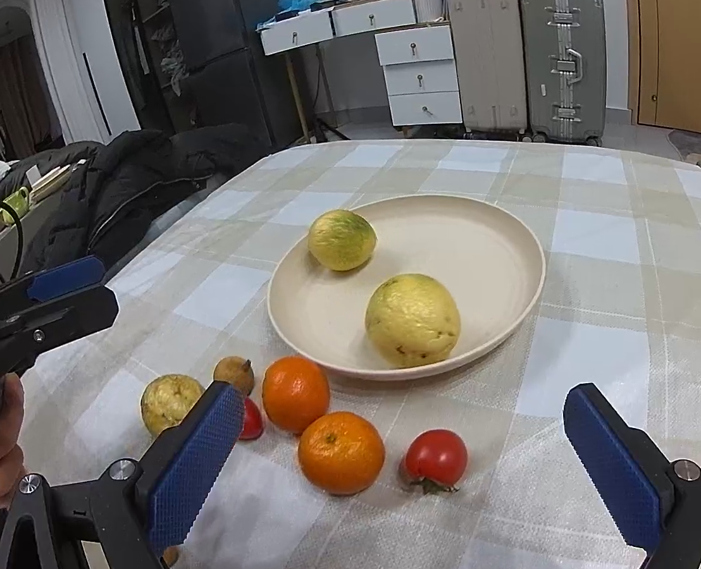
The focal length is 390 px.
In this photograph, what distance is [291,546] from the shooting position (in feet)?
0.52

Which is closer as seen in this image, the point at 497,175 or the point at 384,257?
the point at 384,257

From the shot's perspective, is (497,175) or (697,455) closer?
(697,455)

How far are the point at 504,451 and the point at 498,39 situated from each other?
1.60 m

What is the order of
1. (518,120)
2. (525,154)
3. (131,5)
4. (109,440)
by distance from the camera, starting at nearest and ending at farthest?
(109,440) → (525,154) → (518,120) → (131,5)

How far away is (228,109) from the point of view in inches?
77.90

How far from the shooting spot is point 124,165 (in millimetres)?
710

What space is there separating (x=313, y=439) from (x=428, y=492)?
2.28 inches

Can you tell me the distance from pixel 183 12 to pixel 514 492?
2.45 m

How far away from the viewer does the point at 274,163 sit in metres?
0.58

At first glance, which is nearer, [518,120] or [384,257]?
[384,257]

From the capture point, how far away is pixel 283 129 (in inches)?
80.40

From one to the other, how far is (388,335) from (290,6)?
2143 mm

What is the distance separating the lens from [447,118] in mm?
1602

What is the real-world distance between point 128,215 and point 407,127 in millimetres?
1415

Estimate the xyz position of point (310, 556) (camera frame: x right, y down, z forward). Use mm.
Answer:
(-23, 128, 152)

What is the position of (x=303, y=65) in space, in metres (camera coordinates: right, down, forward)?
(-0.306, -1.257, 1.983)

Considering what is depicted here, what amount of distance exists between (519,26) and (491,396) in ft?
5.12

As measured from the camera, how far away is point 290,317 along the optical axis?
10.62 inches

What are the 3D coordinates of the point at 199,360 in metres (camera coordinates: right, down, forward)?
(-0.116, 0.057, 0.276)

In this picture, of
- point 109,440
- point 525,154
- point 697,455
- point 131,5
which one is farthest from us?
point 131,5

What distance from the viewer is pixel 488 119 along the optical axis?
59.34 inches

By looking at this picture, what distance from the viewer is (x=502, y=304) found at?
24.1 cm
